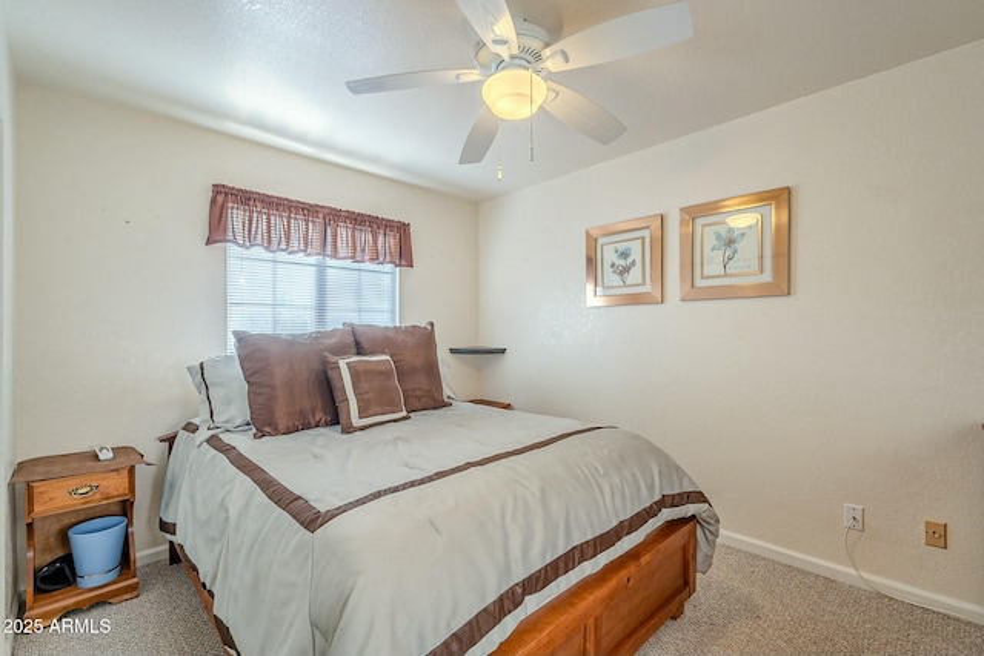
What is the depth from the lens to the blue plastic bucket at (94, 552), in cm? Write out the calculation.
Edges: (98, 517), (98, 586)
True span across the view: about 31.0 cm
Span in the image = 586 - 517 = 69 px
Focal length: about 450 px
Depth = focal length * true span / span in the image = 450 * 31.0 / 69 = 202.2 cm
